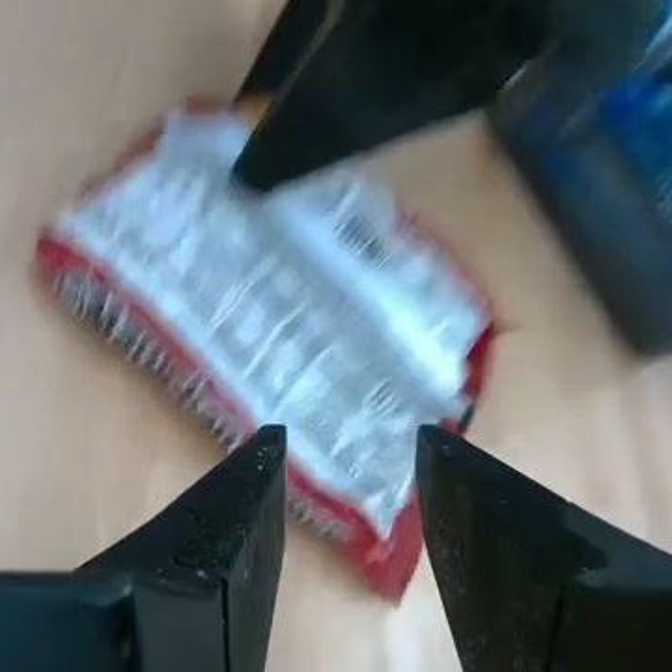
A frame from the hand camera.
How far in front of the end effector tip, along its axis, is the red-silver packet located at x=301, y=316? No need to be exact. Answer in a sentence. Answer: Only counting the approach direction, the red-silver packet located at x=301, y=316 is forward of the fingertip plane by 3 in.
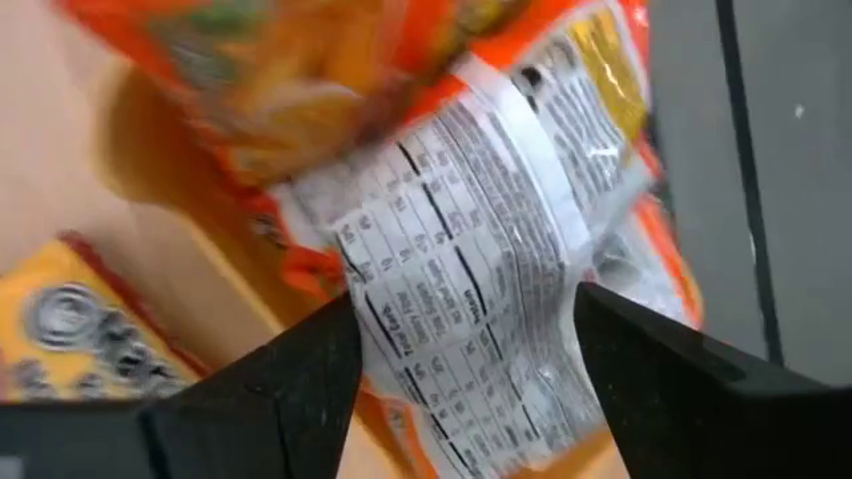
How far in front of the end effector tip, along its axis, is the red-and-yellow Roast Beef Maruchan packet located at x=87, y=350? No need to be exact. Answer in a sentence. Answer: Only counting the approach direction, the red-and-yellow Roast Beef Maruchan packet located at x=87, y=350 is forward of the fingertip plane by 1 in.
